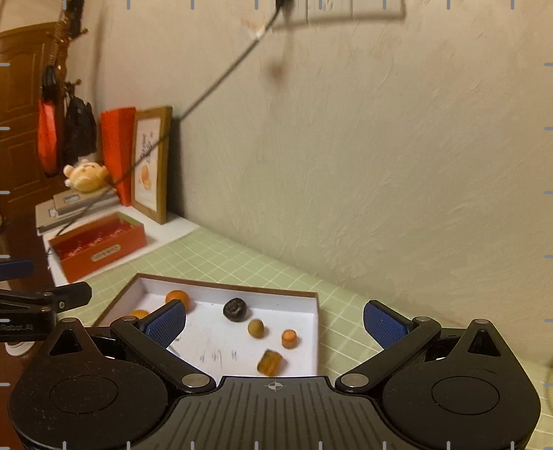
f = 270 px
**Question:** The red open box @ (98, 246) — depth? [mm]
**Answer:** 518 millimeters.

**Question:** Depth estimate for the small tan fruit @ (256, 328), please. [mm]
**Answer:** 379 millimeters.

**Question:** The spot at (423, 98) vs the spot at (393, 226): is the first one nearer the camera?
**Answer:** Yes.

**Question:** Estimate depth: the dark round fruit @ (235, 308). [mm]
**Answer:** 411 millimeters.

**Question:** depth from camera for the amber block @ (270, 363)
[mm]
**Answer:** 312 millimeters.

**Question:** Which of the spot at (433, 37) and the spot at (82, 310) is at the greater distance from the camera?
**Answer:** The spot at (82, 310).

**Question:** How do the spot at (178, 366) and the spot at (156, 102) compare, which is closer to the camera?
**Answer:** The spot at (178, 366).

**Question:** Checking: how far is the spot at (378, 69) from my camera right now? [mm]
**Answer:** 361 millimeters.

